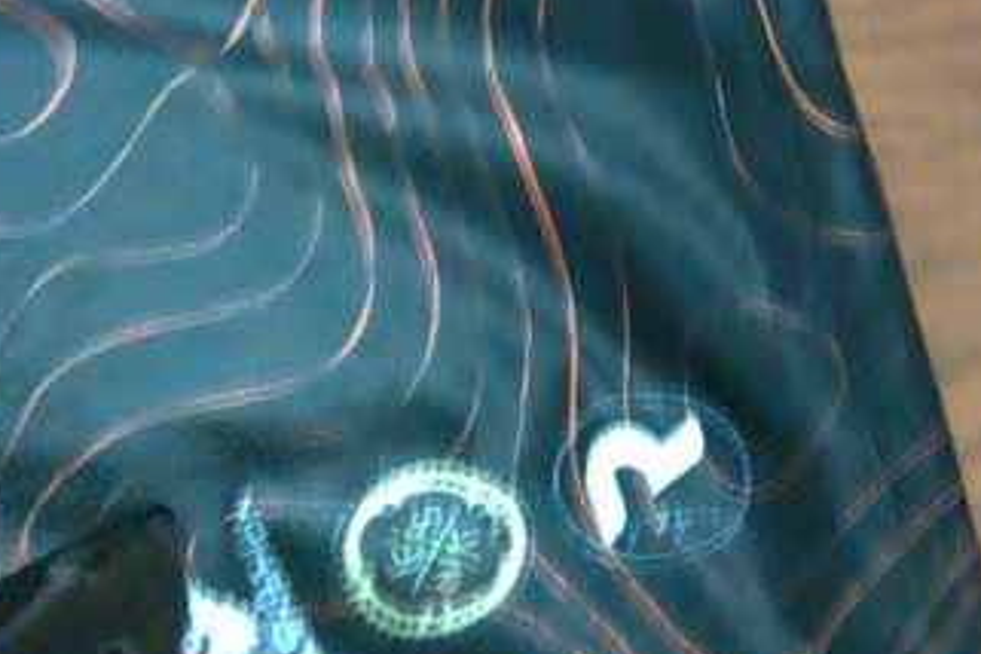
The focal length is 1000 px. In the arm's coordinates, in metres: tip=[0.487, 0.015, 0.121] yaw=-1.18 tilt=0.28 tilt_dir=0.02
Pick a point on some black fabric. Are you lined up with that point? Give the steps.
Black fabric: at (264, 160)
Where the gripper would land: (568, 283)
Error right in the picture ~ -0.063 m
Error up in the picture ~ 0.027 m
Picture right, in the arm's axes = (cos(yaw), sin(yaw)) = (cos(-1.18), sin(-1.18)) = (0.381, -0.925)
Picture up, in the arm's axes = (-sin(yaw), cos(yaw)) = (0.925, 0.381)
Move = error right * picture right + error up * picture up = -0.063 * (0.381, -0.925) + 0.027 * (0.925, 0.381) = (0.001, 0.069) m
Goal = tip + move = (0.487, 0.015) + (0.001, 0.069) = (0.488, 0.084) m
Distance to move = sqrt(0.001**2 + 0.069**2) = 0.069 m
Lined up (within 0.02 m)? 0.069 >= 0.02, so no
